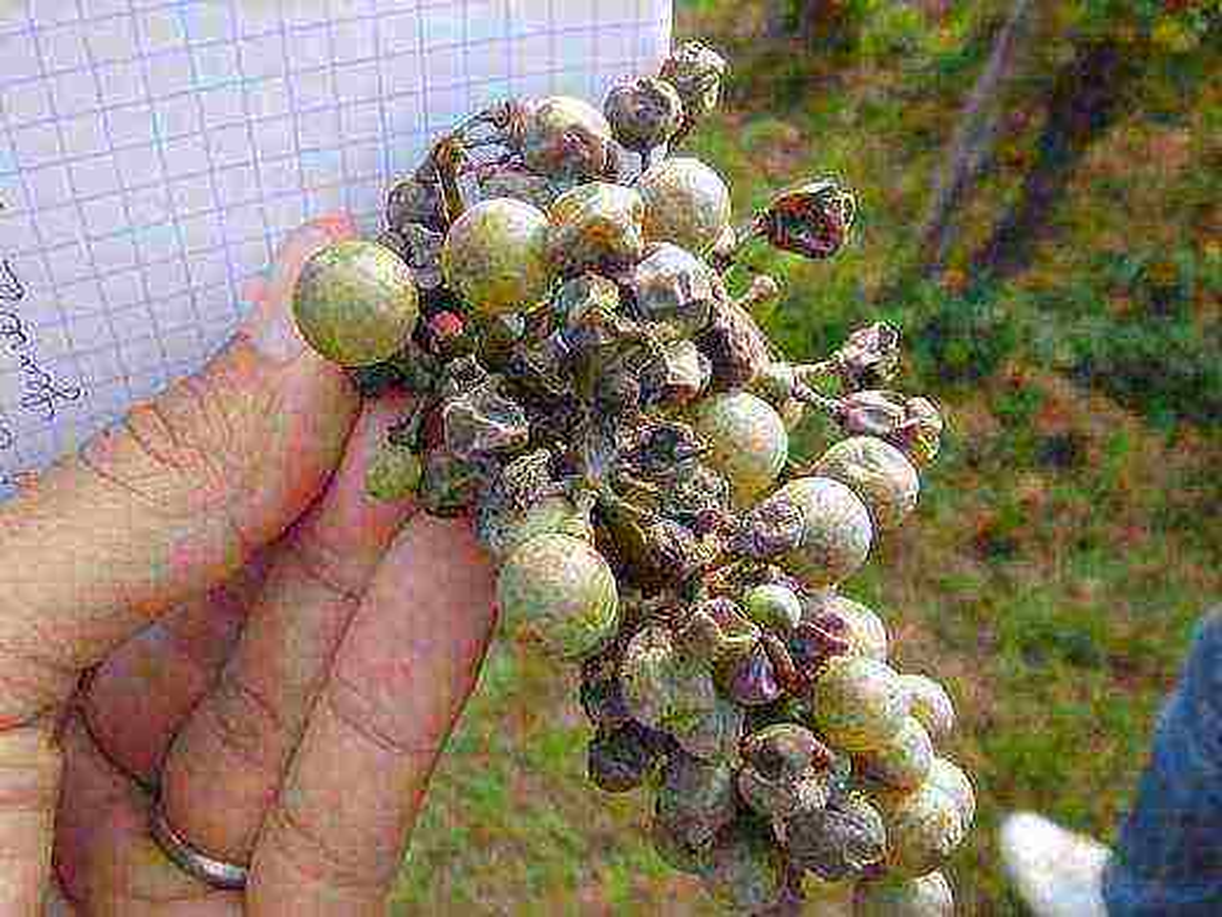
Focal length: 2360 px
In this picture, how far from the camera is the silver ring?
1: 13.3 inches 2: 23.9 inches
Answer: 1
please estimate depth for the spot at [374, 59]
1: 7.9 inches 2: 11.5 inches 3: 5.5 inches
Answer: 2
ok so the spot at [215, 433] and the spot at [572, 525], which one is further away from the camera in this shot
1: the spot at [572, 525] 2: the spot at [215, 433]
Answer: 2
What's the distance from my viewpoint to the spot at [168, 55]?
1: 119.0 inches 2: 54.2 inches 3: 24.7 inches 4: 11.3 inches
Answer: 4
